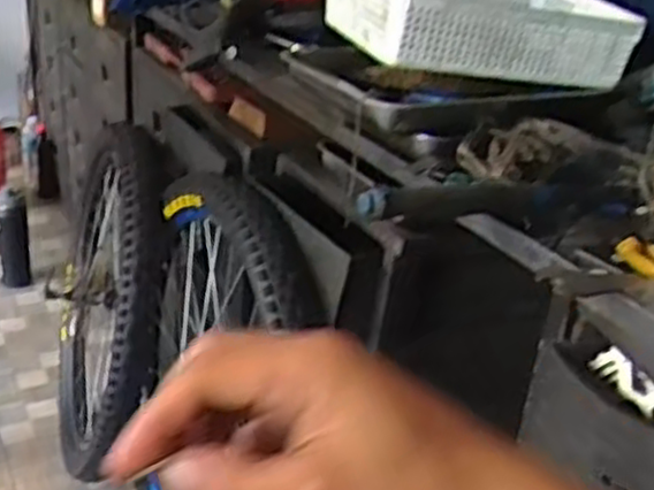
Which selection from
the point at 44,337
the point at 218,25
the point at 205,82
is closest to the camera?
the point at 218,25

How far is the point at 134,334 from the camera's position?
53.21 inches

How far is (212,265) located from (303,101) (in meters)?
0.34

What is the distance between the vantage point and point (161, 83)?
1.82m

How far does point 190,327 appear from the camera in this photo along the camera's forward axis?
1.40m

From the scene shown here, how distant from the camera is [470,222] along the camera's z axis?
2.776ft

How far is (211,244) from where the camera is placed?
1.33m

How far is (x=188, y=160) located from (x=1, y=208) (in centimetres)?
103.9

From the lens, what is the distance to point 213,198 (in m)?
1.22

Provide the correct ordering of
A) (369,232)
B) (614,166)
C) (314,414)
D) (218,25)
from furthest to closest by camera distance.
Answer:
(218,25) → (369,232) → (614,166) → (314,414)

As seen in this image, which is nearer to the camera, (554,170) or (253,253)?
(554,170)

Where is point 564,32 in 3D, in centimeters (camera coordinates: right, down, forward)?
(26.8, -23.9, 96.9)

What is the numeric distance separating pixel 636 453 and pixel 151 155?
112.1 centimetres

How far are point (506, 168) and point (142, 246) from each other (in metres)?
0.68

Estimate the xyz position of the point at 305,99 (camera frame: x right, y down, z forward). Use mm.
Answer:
(-28, -193, 1126)

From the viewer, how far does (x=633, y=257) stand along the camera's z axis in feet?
2.52

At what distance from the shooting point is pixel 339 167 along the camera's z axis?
1.18m

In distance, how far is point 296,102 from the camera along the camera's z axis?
1.15 meters

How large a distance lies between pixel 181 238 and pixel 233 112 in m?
0.23

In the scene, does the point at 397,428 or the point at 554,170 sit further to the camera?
the point at 554,170

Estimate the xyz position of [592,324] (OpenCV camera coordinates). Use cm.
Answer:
(23.3, 7.0, 75.2)

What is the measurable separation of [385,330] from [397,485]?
79.2cm

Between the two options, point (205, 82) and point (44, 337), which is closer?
point (205, 82)
